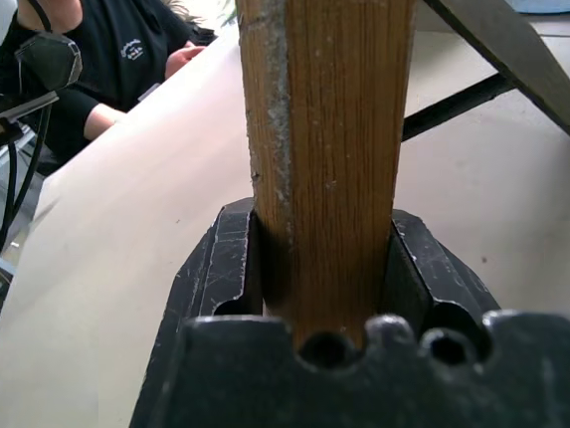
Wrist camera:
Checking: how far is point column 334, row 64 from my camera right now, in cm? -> Roughly 6.5 cm
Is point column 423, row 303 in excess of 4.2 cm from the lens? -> Yes
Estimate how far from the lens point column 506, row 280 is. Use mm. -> Roughly 126 mm
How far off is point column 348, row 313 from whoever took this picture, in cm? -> Roughly 8.9 cm
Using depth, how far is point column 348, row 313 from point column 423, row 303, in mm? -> Roughly 26 mm
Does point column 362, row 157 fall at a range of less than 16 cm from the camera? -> Yes
